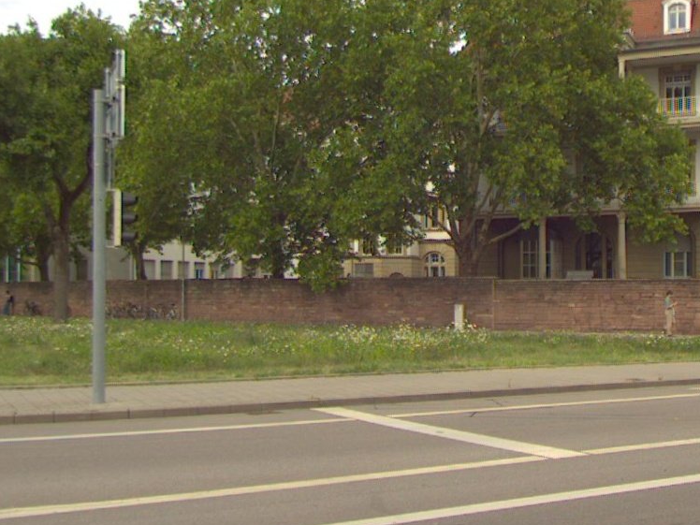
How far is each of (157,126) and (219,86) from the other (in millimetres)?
3345

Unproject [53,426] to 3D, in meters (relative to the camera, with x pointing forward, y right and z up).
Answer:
(12.11, -3.75, -2.02)

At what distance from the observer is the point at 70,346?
2060 cm

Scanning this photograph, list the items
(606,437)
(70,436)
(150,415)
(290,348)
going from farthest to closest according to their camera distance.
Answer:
1. (290,348)
2. (150,415)
3. (70,436)
4. (606,437)

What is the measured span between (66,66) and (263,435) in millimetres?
24457

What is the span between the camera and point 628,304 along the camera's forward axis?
127 ft

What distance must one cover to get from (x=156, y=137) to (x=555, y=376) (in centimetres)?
3262

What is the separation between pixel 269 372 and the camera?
57.6ft

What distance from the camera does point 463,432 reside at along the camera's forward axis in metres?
10.8

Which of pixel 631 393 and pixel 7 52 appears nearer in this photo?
pixel 631 393

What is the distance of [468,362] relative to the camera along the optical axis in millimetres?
19808

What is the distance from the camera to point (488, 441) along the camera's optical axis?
10.1 m

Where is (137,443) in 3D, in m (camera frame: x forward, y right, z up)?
(10.53, -2.36, -1.95)

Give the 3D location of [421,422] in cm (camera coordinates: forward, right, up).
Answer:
(1190, 95, -200)

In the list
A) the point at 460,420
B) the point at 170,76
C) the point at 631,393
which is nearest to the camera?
the point at 460,420

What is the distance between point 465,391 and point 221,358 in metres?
5.68

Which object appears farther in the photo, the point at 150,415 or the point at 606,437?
the point at 150,415

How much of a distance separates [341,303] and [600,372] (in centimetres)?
2833

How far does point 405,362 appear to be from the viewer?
19260 millimetres

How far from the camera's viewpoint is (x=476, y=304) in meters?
42.1

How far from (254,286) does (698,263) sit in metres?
23.4

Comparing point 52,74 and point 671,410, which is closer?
point 671,410

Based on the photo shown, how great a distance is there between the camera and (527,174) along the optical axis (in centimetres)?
3788
